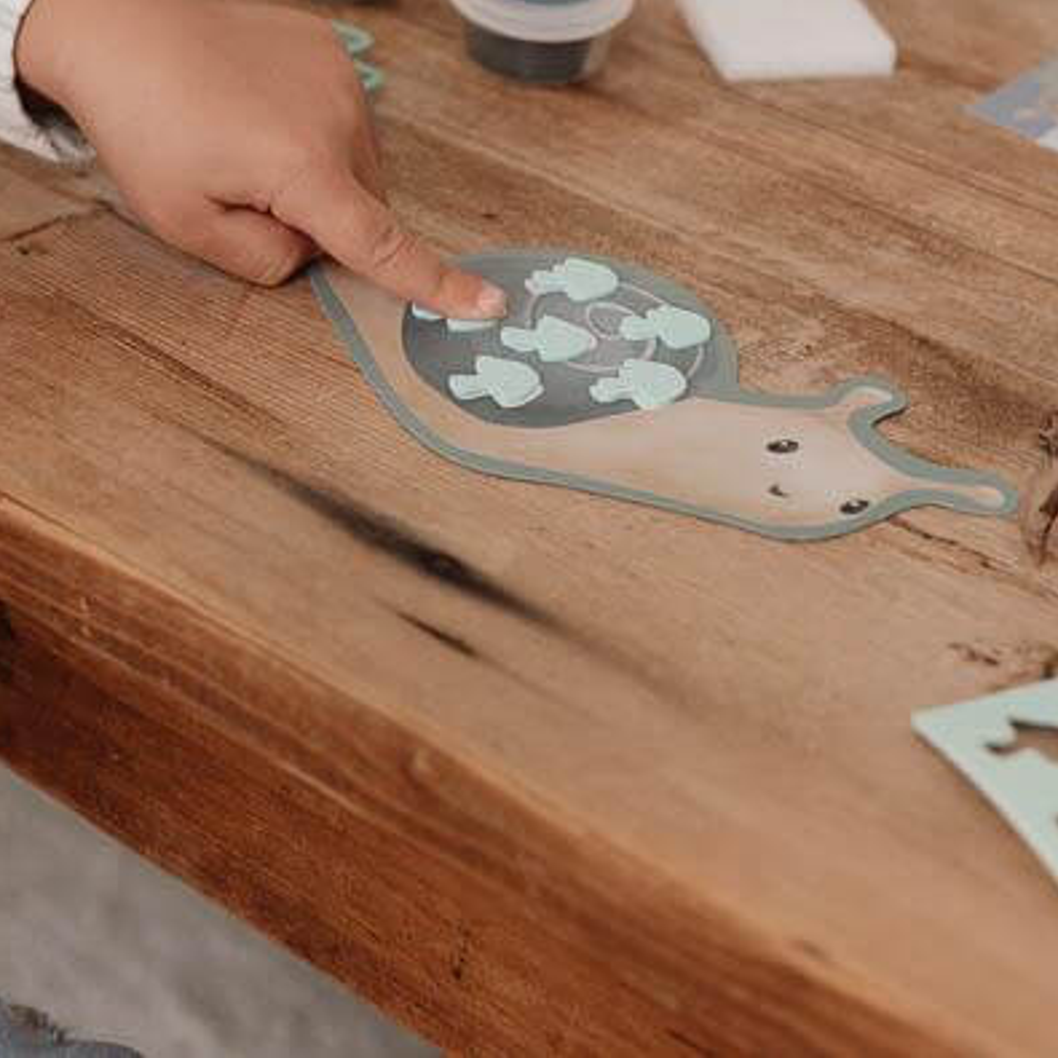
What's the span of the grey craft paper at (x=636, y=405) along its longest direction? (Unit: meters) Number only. 0.180
